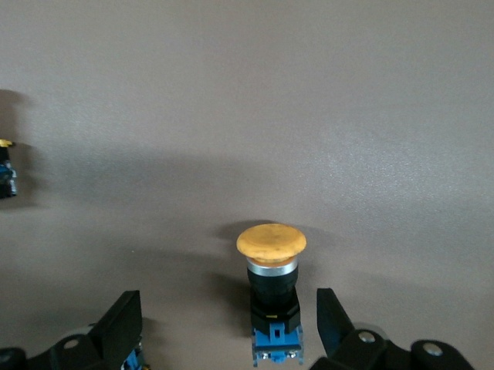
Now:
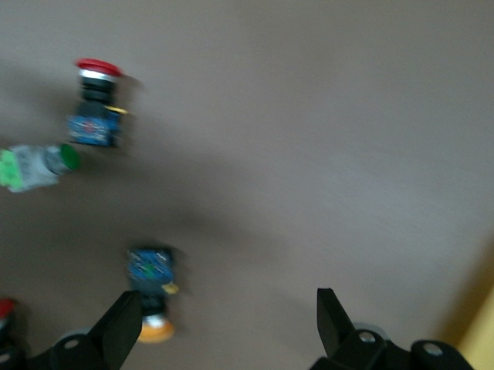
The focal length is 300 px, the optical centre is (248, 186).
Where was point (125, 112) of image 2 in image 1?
[6, 142]
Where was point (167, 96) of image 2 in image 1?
[64, 105]
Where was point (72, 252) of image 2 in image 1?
out of view
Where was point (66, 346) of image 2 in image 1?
on the gripper
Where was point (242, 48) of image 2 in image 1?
[152, 7]
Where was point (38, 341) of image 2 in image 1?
out of view
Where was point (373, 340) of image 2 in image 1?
on the gripper
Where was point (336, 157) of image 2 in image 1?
[327, 129]
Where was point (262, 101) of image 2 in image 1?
[200, 76]
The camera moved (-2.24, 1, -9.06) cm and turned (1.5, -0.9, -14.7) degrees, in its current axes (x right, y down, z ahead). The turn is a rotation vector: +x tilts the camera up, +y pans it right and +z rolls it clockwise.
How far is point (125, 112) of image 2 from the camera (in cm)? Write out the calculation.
Match in image 1: (6, 142)
Lens distortion: small
With the camera's turn undone = (6, 142) rotated by (-1.5, 0.9, 14.7) degrees = (33, 92)
Shift in x = 33 - 125 = -92 px
Pixels from centre = 33 - 248 = -215 px
Depth = (focal length * move right - pixels from centre * move ahead) / shift = (300 * (-2.24) - (-215) * (-9.06)) / (-92) = (-672 - 1947.9) / (-92) = -2619.9 / (-92) = 28.5 cm
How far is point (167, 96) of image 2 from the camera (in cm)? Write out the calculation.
Match in image 1: (64, 105)
Lens distortion: small
With the camera's turn undone = (64, 105) rotated by (-1.5, 0.9, 14.7) degrees = (97, 71)
Shift in x = 97 - 167 = -70 px
Pixels from centre = 97 - 248 = -151 px
Depth = (focal length * move right - pixels from centre * move ahead) / shift = (300 * (-2.24) - (-151) * (-9.06)) / (-70) = (-672 - 1368.06) / (-70) = -2040.06 / (-70) = 29.1 cm
